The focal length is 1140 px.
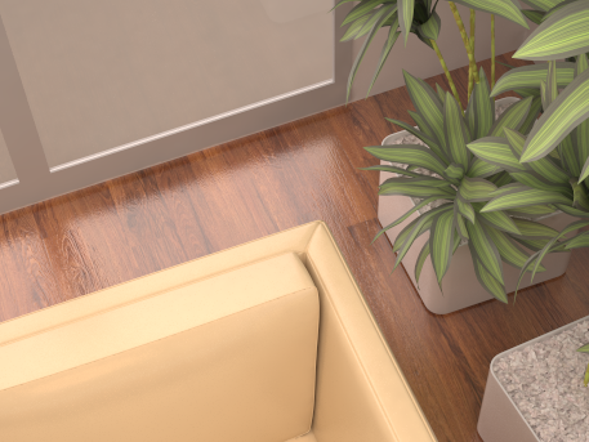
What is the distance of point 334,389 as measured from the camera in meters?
2.36

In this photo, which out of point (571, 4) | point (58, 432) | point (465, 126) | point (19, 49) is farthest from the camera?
point (19, 49)

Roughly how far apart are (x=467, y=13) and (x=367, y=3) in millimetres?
1114

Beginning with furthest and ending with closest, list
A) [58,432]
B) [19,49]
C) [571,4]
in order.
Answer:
[19,49], [58,432], [571,4]

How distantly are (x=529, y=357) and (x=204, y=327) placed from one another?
3.09 feet

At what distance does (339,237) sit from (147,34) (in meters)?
0.80

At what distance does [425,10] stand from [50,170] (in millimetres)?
1322

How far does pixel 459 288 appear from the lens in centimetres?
315

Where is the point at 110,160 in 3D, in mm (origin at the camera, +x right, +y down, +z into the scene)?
(-566, -186, 3524)

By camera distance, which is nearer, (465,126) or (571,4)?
(571,4)

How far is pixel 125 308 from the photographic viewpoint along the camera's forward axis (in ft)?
7.51

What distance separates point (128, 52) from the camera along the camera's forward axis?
3.26 meters

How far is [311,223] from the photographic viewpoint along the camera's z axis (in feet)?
8.00

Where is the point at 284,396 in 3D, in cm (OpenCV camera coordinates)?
(-2, 37, 243)

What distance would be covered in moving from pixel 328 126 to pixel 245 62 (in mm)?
391

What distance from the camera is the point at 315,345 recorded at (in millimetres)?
2383

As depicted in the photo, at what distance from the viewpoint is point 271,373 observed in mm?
2366

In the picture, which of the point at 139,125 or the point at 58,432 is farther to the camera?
the point at 139,125

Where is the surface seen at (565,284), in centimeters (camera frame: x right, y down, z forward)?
(76, 18, 329)

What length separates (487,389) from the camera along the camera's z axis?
9.25 ft

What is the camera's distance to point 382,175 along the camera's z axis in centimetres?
329

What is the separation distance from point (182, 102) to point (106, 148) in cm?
27

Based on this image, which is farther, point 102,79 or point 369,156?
point 369,156
